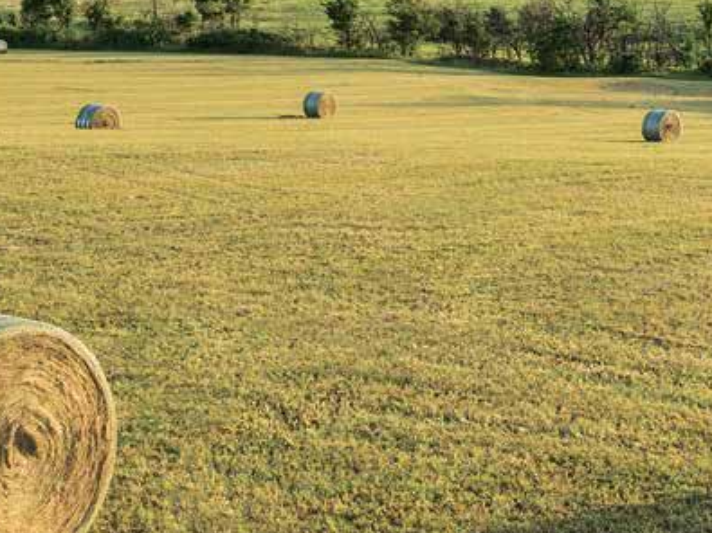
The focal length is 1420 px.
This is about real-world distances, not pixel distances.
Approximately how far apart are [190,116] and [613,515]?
33.0 metres

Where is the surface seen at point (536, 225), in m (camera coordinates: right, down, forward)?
(2.69, -0.60, 21.65)

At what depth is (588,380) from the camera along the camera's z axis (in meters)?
13.2

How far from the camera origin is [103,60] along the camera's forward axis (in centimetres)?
7309

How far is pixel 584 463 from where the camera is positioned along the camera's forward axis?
10921 mm

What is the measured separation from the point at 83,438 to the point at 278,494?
166cm

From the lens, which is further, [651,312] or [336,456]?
[651,312]

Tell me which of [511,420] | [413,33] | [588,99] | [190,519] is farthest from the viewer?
[413,33]

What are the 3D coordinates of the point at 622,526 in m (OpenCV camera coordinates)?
(1.77, 1.74, 9.63)

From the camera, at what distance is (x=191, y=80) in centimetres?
6074

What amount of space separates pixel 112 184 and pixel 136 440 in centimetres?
1413

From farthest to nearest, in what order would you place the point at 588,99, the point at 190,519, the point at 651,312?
the point at 588,99
the point at 651,312
the point at 190,519

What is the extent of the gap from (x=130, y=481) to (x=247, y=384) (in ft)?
8.88

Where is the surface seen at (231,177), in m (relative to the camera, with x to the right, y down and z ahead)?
(-2.30, -1.65, 26.27)

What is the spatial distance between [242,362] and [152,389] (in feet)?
4.11

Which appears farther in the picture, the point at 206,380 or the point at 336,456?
the point at 206,380

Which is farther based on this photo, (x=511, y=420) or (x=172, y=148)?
(x=172, y=148)

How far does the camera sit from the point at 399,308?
1608 cm

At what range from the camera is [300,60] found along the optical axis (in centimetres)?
7363

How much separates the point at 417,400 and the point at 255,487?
2.64 m

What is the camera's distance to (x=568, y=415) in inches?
479

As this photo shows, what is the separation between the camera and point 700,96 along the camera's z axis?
57.9 m

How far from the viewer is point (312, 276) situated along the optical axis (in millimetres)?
17769
